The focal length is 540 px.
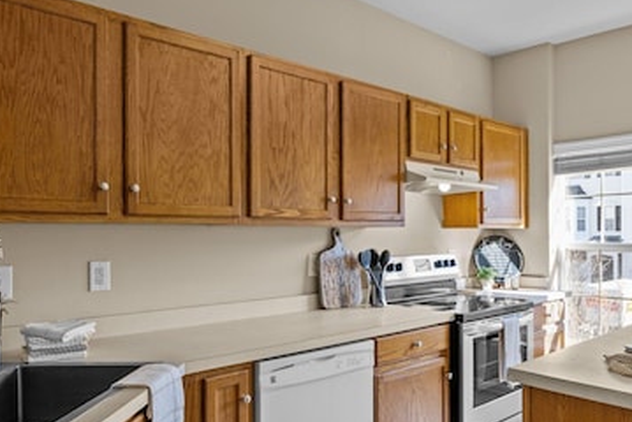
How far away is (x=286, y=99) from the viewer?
251 centimetres

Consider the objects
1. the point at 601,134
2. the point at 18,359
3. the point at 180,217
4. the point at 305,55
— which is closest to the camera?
the point at 18,359

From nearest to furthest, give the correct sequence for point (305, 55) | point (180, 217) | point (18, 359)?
point (18, 359)
point (180, 217)
point (305, 55)

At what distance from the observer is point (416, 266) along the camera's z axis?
3406 millimetres

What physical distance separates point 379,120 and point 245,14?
859 mm

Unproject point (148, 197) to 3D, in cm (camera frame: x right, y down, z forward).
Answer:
(-61, -4, 205)

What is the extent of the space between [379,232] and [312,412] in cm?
144

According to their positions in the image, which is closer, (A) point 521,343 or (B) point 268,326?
(B) point 268,326

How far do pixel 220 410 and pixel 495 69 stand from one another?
351cm

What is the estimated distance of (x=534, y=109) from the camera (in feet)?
13.2

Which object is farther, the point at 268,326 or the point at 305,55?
the point at 305,55

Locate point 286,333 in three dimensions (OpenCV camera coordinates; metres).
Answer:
(-0.12, 0.52, 2.24)

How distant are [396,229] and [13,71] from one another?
7.48 feet

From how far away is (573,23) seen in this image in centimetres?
359

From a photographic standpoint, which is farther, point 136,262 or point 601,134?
point 601,134

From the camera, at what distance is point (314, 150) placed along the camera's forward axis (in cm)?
260

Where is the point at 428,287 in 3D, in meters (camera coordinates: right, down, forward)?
(0.75, 0.51, 3.47)

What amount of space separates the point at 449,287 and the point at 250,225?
68.1 inches

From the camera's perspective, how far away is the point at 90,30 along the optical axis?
1.95 meters

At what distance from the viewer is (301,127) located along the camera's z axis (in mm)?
2558

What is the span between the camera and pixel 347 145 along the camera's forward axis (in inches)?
108

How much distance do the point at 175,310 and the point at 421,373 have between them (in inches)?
47.2

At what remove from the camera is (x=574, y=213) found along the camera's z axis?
3.91m
